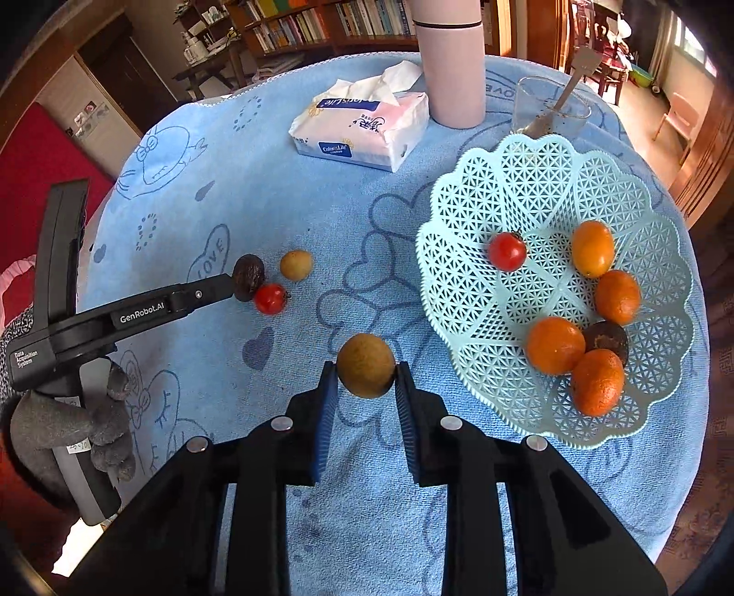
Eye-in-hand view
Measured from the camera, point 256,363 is 218 mm away.
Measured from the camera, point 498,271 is 192 mm away.
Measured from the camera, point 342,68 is 316 mm away.
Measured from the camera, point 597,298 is 152 mm away.
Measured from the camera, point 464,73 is 187 mm away.
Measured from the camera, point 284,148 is 303 mm away.
